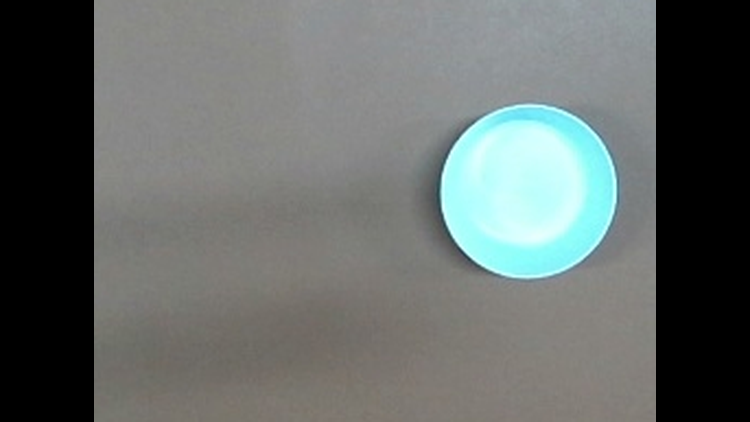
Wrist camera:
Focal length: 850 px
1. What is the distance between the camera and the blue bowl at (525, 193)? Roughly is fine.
~24 inches
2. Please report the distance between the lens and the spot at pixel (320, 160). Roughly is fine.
~24 inches
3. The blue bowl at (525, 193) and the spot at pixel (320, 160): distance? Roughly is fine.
~6 inches
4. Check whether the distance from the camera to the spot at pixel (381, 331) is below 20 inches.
Nope
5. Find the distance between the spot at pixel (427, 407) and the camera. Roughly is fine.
~25 inches
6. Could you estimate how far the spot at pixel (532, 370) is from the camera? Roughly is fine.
~25 inches
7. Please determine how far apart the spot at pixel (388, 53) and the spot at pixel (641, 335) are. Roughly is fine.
~11 inches
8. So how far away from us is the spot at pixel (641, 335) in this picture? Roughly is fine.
~25 inches
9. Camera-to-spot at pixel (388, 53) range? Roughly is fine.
~24 inches
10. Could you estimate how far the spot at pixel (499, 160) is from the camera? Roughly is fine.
~24 inches
